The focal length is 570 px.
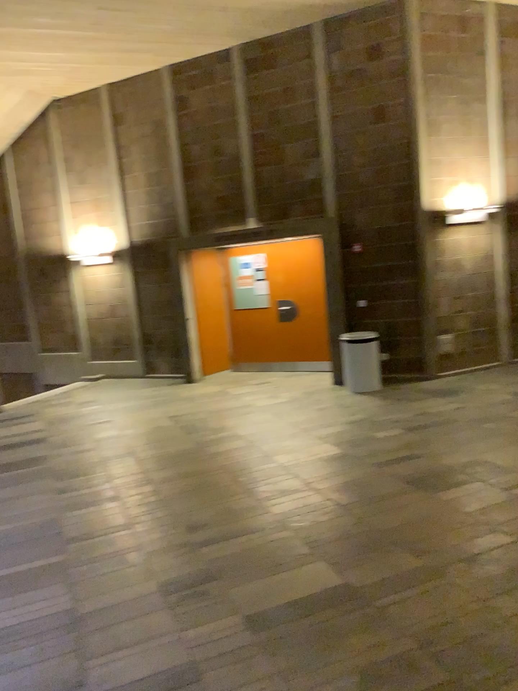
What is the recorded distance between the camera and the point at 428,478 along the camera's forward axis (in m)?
4.27

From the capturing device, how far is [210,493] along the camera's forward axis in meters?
4.39

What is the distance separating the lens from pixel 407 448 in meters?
4.92

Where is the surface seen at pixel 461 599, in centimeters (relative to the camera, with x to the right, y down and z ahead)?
(98, 126, 277)

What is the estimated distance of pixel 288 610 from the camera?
2.83m

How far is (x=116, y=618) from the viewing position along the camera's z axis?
290cm

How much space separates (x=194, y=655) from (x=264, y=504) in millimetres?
1572

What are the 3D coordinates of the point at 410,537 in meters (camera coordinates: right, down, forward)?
(0.91, 1.19, 3.42)

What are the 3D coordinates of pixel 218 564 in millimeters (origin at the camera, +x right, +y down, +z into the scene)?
(-228, 1312, 3324)

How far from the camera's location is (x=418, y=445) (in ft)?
16.2

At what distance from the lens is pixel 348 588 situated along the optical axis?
2.95 meters

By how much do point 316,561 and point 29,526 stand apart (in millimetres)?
2114

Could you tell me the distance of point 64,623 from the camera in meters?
2.90

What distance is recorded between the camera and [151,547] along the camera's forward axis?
3.60 metres
